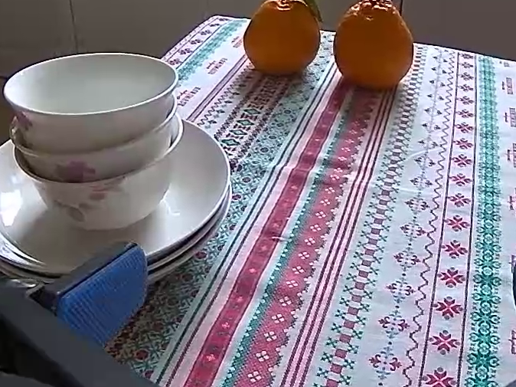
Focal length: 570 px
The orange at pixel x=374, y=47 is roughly 79 mm across.
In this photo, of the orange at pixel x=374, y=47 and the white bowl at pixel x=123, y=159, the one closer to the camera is the white bowl.
